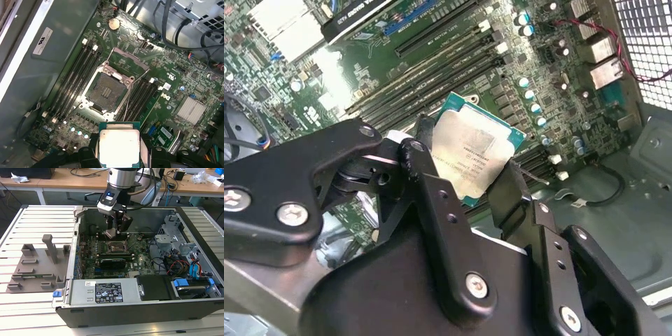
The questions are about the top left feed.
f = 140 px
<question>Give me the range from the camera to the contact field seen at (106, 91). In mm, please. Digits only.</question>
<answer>261</answer>
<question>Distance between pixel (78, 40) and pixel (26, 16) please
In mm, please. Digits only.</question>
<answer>150</answer>
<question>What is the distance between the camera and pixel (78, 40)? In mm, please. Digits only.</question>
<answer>249</answer>
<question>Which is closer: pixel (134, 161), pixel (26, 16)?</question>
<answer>pixel (26, 16)</answer>
